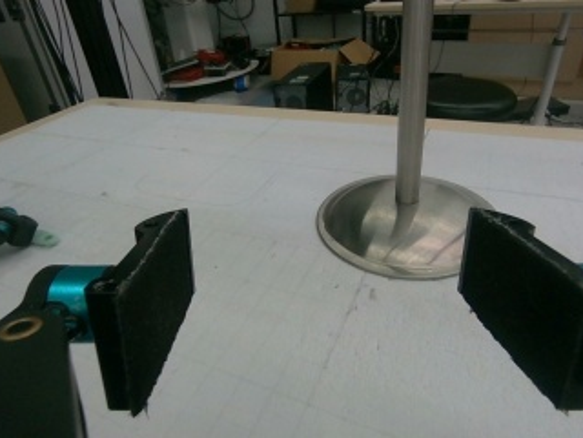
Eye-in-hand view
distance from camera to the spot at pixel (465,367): 21.4 cm
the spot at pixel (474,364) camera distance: 21.6 cm
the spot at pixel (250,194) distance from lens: 39.1 cm
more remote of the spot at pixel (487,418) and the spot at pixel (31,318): The spot at pixel (487,418)
